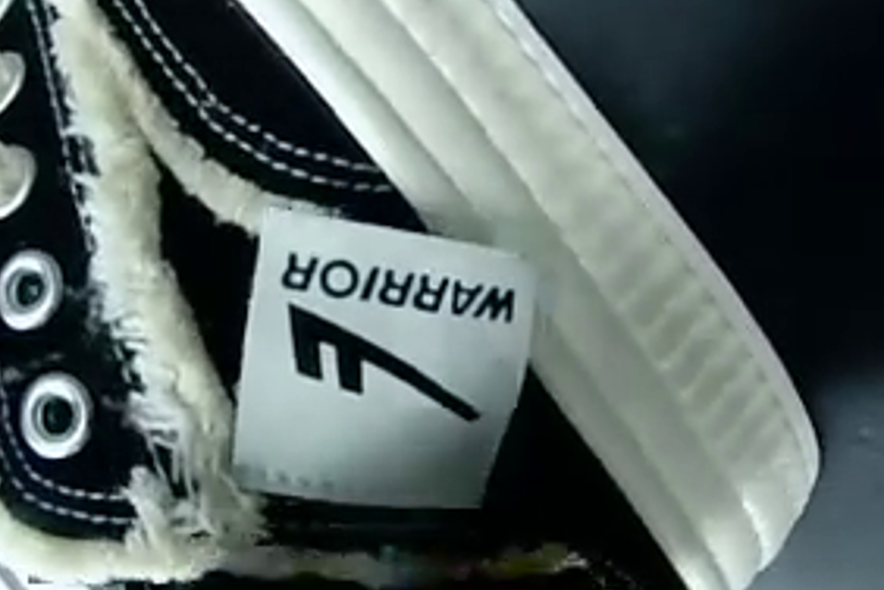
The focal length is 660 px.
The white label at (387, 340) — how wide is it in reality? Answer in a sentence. The white label at (387, 340) measures 3.3 cm across.
